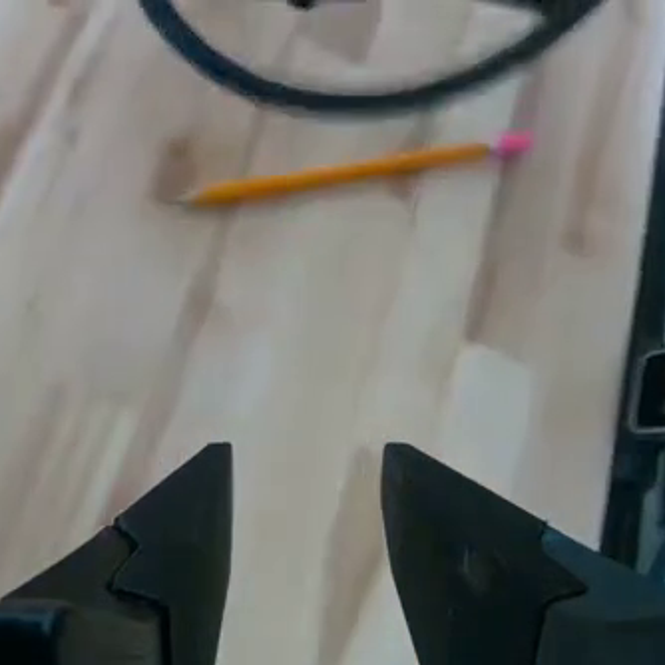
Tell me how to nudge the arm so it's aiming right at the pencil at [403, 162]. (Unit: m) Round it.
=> 0.06 meters right; 0.04 meters up
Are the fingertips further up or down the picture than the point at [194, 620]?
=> up
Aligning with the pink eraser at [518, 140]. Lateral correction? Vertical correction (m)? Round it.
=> 0.13 meters right; 0.05 meters up
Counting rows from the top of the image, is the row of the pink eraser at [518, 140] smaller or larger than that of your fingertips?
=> smaller
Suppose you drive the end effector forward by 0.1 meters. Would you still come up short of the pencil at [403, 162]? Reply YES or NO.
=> YES
